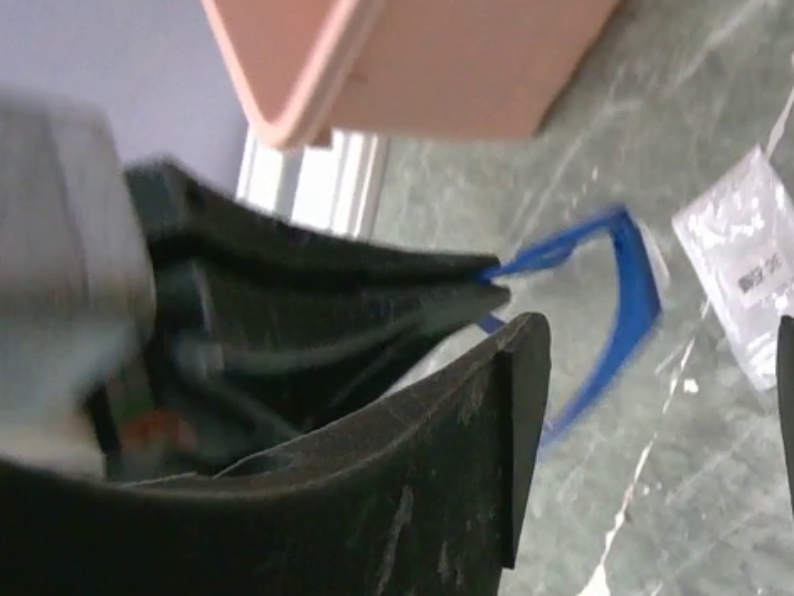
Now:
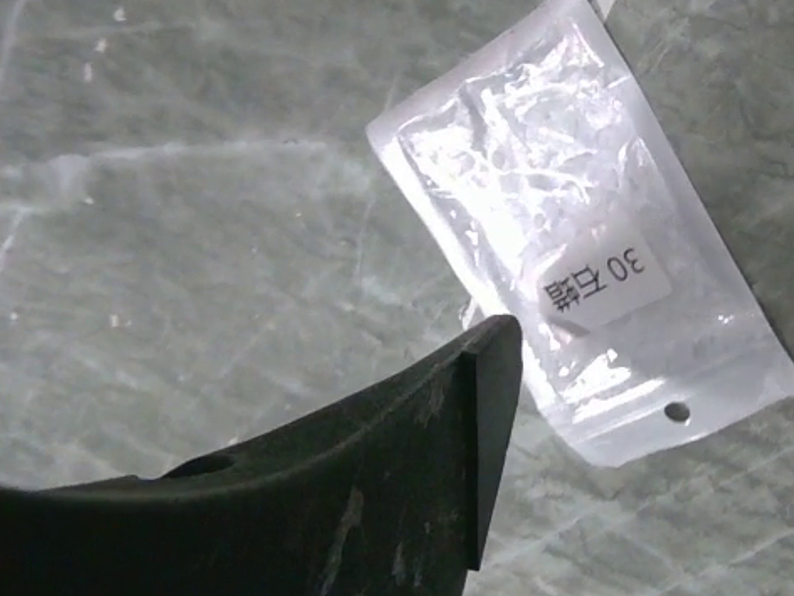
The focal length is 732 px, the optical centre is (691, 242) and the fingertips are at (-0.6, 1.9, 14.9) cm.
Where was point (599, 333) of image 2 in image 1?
[761, 303]
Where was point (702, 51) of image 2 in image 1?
out of view
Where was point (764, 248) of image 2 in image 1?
out of view
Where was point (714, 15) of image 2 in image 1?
out of view
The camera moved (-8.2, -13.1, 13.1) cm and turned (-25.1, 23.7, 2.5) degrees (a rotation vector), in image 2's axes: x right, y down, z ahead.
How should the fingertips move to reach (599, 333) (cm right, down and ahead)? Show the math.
Match in image 1: (761, 303)
Lens distortion: small
With the camera's turn undone = (761, 303) rotated by (25.1, -23.7, -2.5) degrees = (434, -36)
Shift in y = -36 - 333 = -369 px
Pixels from centre = -36 - 242 = -278 px
Depth = (focal length * move down - pixels from centre * move ahead) / shift = (732 * (-13.1) - (-278) * 13.1) / (-369) = (-9589.2 - (-3641.8)) / (-369) = -5947.4 / (-369) = 16.1 cm
Right of the camera = (x - centre x) * depth / focal length = (599 - 691) * 16.1 / 732 = -2.0 cm
Down from the camera = (y - centre y) * depth / focal length = (333 - 242) * 16.1 / 732 = 2.0 cm
Offset = (right, down, depth) - fingertips = (-2.0, 2.0, 16.1) - (-0.6, 1.9, 14.9) = (-1.4, 0.1, 1.2) cm
Between the fingers? maybe
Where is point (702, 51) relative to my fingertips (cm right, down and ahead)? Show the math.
Match in image 1: out of view, so can't triangulate
Depth by eye ≈ 13.9 cm
Right of the camera = (x - centre x) * depth / focal length = (702 - 691) * 13.9 / 732 = 0.2 cm
Down from the camera = (y - centre y) * depth / focal length = (51 - 242) * 13.9 / 732 = -3.6 cm
Offset = (right, down, depth) - fingertips = (0.2, -3.6, 13.9) - (-0.6, 1.9, 14.9) = (0.8, -5.5, -1.0) cm
Between the fingers? no
